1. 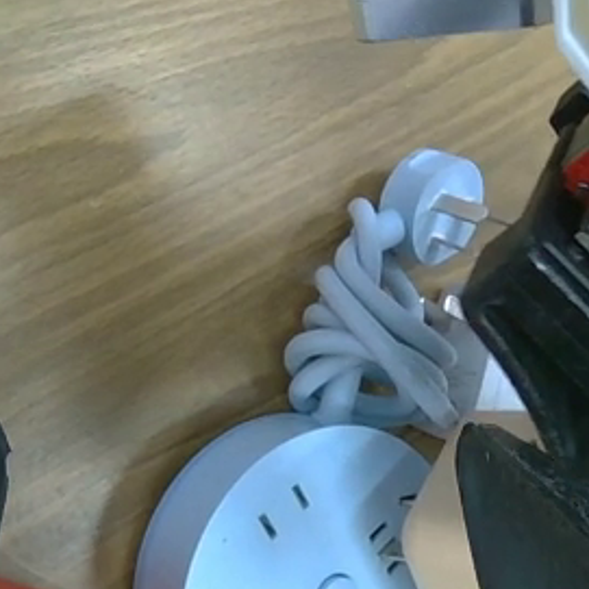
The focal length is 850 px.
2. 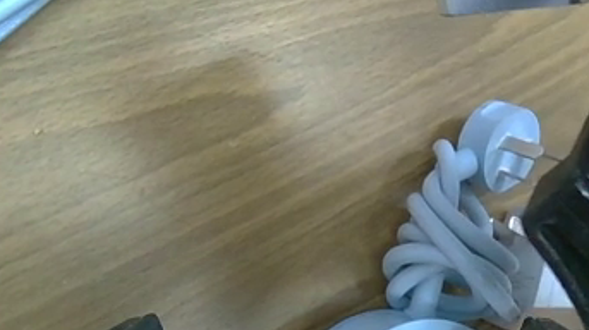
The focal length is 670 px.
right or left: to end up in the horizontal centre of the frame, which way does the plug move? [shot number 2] Left
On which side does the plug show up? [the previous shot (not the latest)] Right
